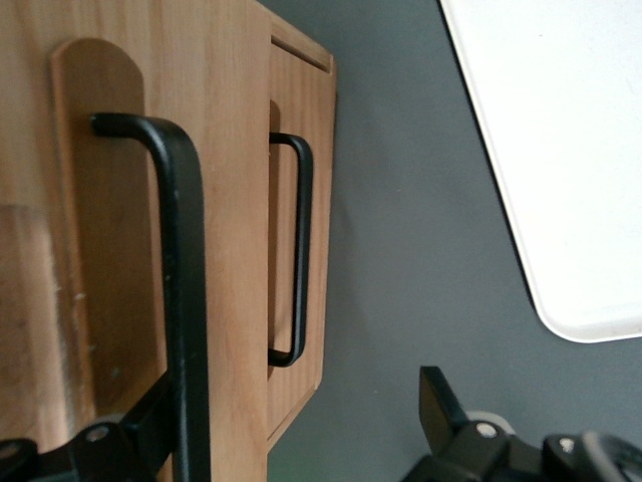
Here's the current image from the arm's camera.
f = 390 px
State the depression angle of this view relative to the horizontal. Roughly 65 deg.
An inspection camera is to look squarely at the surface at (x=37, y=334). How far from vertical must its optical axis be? Roughly 64 deg.
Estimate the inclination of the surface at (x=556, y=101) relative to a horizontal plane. Roughly 1 deg.
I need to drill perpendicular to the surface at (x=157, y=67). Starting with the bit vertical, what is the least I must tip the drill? Roughly 86 deg.
